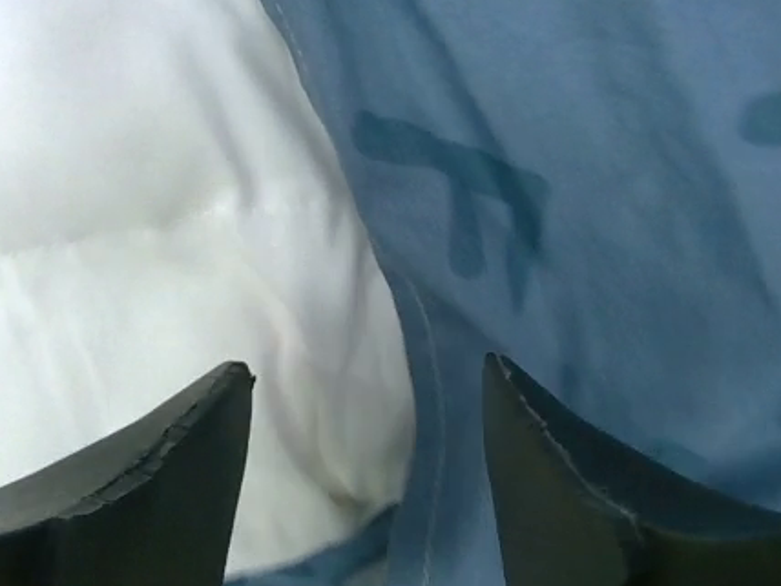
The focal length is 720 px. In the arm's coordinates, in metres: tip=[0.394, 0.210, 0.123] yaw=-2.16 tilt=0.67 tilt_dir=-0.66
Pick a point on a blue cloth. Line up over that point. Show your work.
Blue cloth: at (639, 86)
Spot straight below the gripper: (362, 334)
Offset right in the image ≈ 0.063 m
Offset up in the image ≈ 0.057 m
Image right, in the arm's axes = (cos(yaw), sin(yaw)) = (cos(-2.16), sin(-2.16)) = (-0.556, -0.831)
Image up, in the arm's axes = (-sin(yaw), cos(yaw)) = (0.831, -0.556)
Move = offset right · image right + offset up · image up = 0.063 · (-0.556, -0.831) + 0.057 · (0.831, -0.556) = (0.012, -0.084) m
New position = tip + move = (0.394, 0.210) + (0.012, -0.084) = (0.406, 0.126) m
Length of the move = √(0.012² + (-0.084)²) = 0.085 m
Lined up already (within 0.02 m)? 0.085 ≥ 0.02, so no
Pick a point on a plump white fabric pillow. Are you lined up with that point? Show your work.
Plump white fabric pillow: at (77, 199)
Spot straight below the gripper: (362, 334)
Offset right in the image ≈ -0.063 m
Offset up in the image ≈ 0.035 m
Image right, in the arm's axes = (cos(yaw), sin(yaw)) = (cos(-2.16), sin(-2.16)) = (-0.556, -0.831)
Image up, in the arm's axes = (-sin(yaw), cos(yaw)) = (0.831, -0.556)
Move = offset right · image right + offset up · image up = -0.063 · (-0.556, -0.831) + 0.035 · (0.831, -0.556) = (0.064, 0.033) m
New position = tip + move = (0.394, 0.210) + (0.064, 0.033) = (0.458, 0.243) m
Length of the move = √(0.064² + 0.033²) = 0.072 m
Lined up (within 0.02 m)? 0.072 ≥ 0.02, so no
